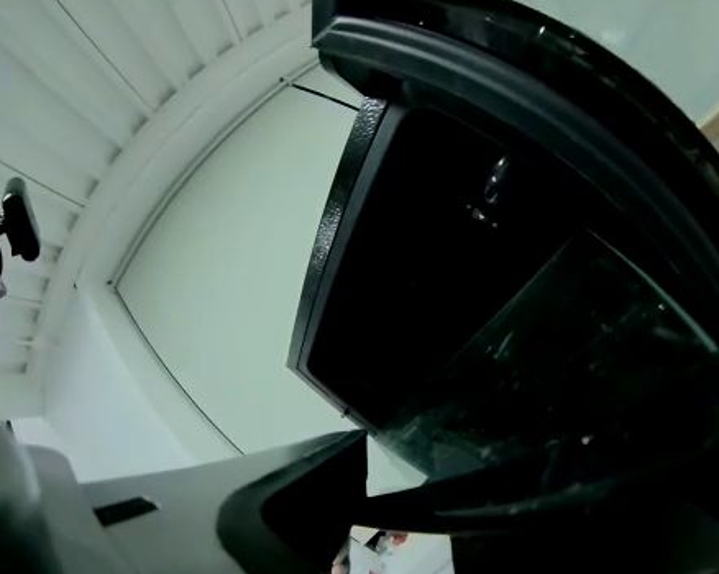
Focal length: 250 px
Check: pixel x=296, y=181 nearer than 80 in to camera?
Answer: yes
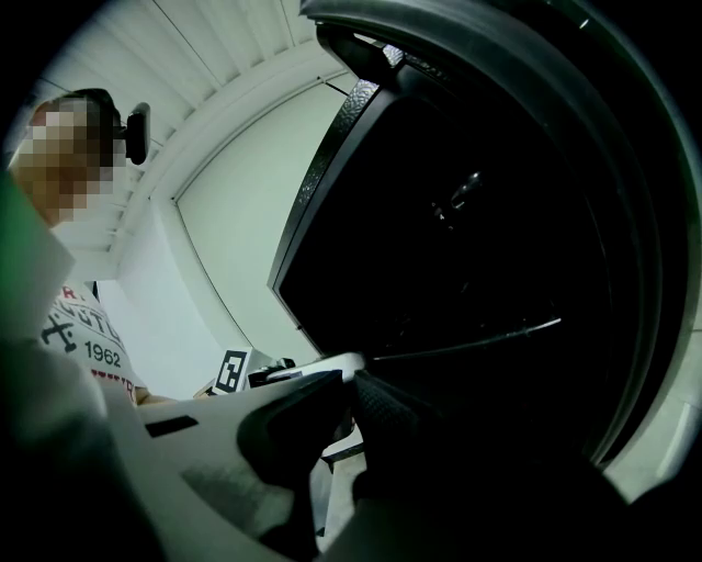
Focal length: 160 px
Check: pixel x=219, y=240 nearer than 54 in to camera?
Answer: yes
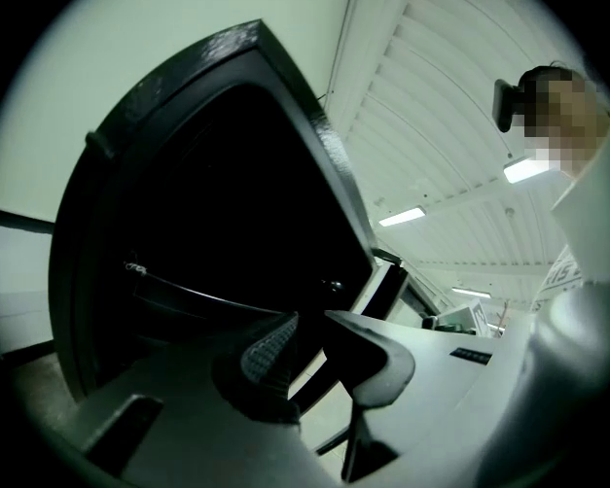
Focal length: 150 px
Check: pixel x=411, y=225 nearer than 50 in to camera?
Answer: no
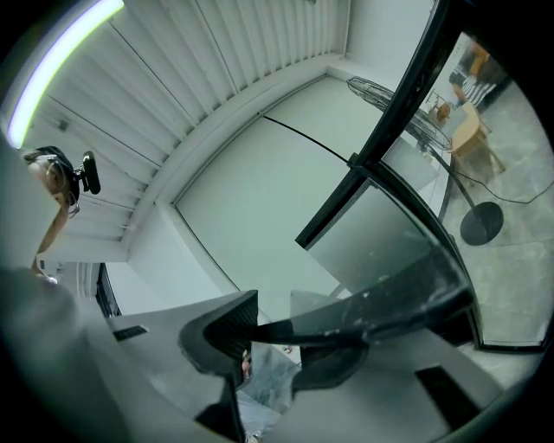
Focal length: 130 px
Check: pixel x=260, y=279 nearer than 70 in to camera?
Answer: yes
